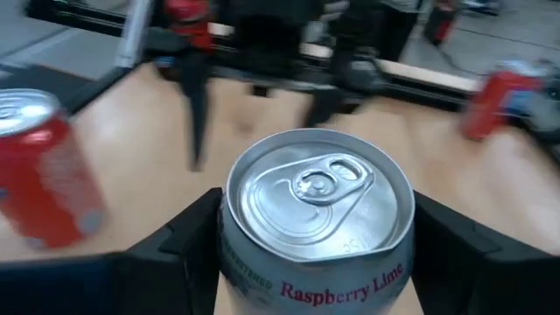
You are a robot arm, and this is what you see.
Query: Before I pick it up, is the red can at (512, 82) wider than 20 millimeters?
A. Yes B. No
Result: A. Yes
